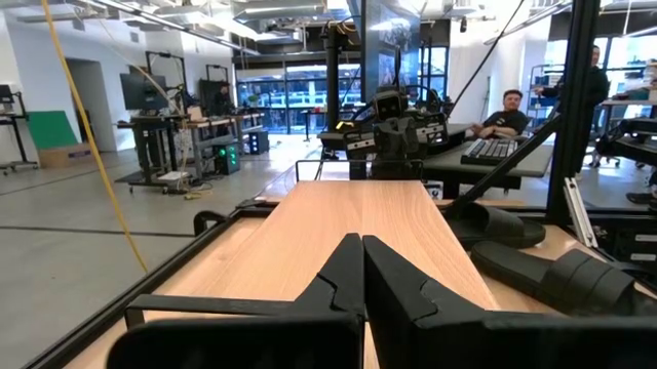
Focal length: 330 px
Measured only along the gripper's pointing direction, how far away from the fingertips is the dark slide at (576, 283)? 254 mm or so.
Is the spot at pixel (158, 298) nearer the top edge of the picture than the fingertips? No.
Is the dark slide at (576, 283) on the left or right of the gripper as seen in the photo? I'd say right.
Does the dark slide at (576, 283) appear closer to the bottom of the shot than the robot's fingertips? Yes.
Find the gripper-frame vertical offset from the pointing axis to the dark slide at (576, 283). It's 199 mm down.
